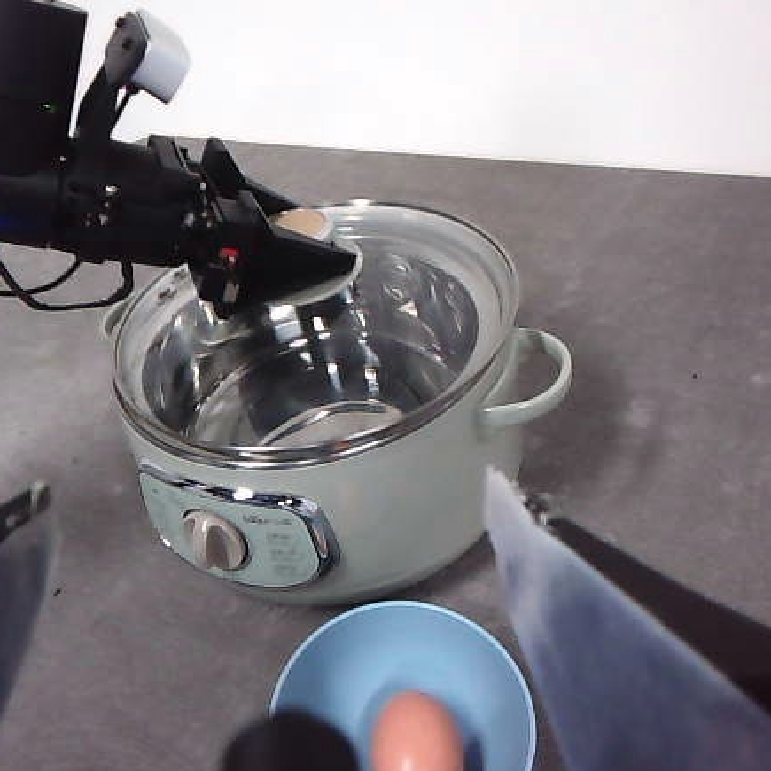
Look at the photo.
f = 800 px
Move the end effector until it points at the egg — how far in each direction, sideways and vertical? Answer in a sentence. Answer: The offset is 6.4 cm to the right and 22.6 cm down.
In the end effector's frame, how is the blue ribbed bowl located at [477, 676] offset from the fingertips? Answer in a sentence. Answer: In the end effector's own frame, reaching the blue ribbed bowl located at [477, 676] takes a move of 9.9 cm to the right, 21.9 cm down and 19.5 cm forward.
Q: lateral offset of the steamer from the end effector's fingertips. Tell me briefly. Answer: Around 6.6 cm to the right.
